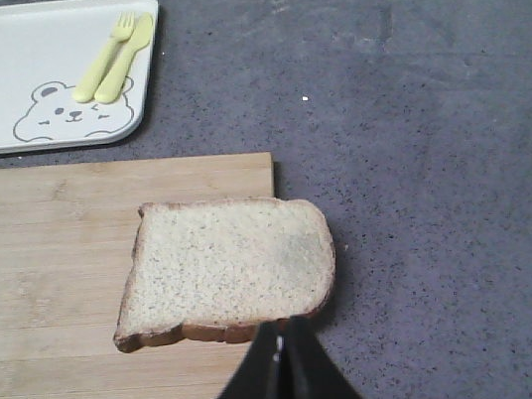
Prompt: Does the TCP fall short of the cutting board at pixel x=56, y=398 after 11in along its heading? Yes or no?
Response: no

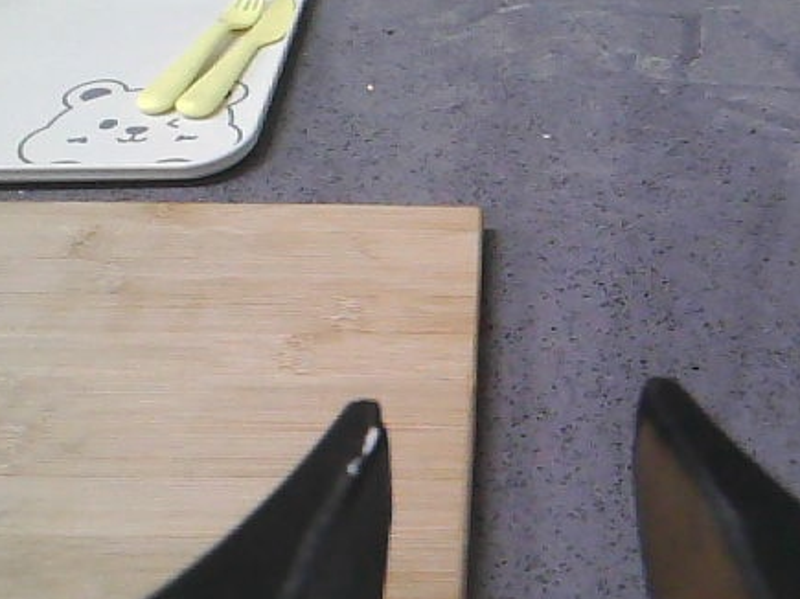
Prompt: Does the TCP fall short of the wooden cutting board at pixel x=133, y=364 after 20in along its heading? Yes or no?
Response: no

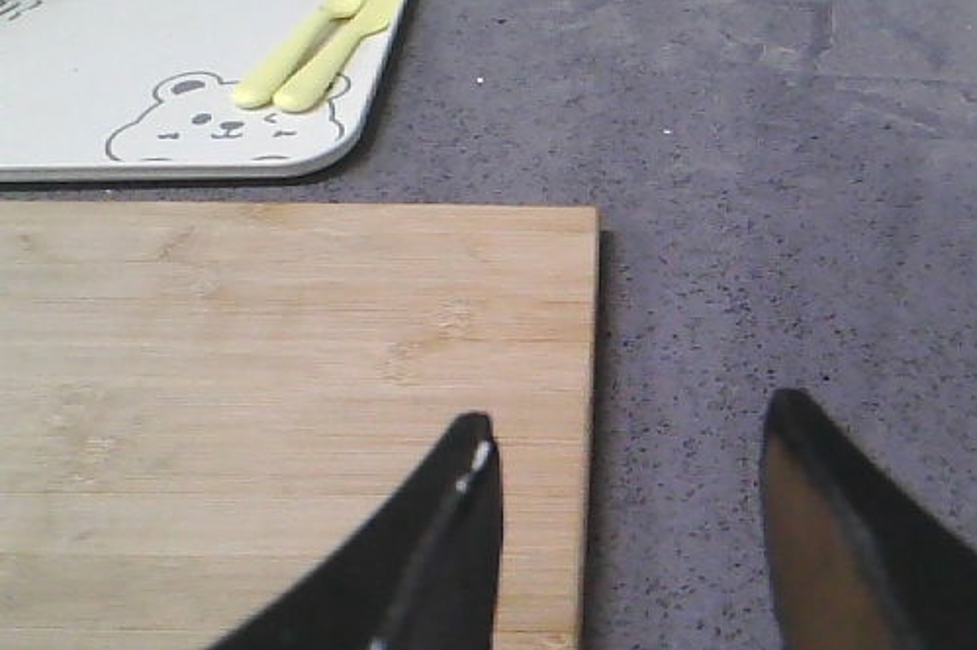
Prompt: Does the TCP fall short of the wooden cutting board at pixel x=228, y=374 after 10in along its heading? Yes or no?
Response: no

